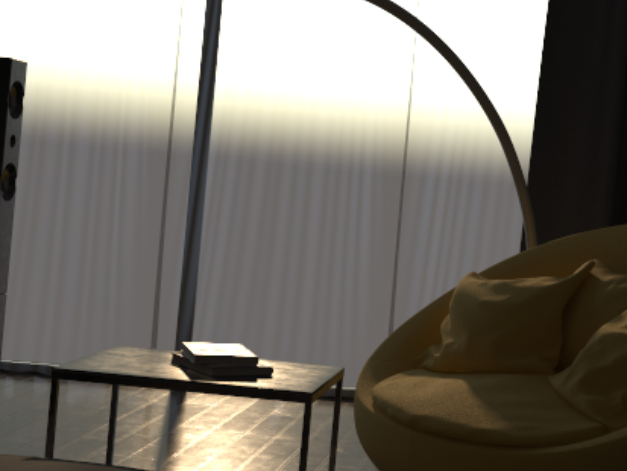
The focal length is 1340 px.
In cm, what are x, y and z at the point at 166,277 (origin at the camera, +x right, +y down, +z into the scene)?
(-68, 19, 644)

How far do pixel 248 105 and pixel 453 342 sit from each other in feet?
7.40

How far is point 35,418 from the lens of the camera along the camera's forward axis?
547 centimetres

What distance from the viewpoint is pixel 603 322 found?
13.9ft

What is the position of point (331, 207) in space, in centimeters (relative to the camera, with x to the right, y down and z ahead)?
(9, -13, 634)

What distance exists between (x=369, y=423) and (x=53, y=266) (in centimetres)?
263

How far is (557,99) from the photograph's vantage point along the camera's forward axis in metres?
5.89

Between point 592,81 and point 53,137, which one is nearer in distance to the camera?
point 592,81

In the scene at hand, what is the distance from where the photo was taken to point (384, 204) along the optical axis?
6321 mm

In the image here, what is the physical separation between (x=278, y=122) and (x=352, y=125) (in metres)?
0.35

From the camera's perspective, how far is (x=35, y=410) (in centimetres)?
563

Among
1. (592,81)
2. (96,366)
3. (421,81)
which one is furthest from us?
(421,81)

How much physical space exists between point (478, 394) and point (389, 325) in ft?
7.42

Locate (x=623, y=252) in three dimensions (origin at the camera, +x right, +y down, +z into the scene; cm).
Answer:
(110, 6, 468)

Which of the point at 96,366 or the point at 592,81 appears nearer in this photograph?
the point at 96,366

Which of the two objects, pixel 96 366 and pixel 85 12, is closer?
pixel 96 366

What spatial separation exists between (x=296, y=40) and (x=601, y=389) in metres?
2.96

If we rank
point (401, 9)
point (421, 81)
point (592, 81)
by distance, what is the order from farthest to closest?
point (421, 81) → point (592, 81) → point (401, 9)

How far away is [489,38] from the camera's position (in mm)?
6294

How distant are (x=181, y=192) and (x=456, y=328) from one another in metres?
2.25

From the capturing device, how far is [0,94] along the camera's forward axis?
3.39m

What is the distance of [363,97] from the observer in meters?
6.27

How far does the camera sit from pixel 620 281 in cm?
432
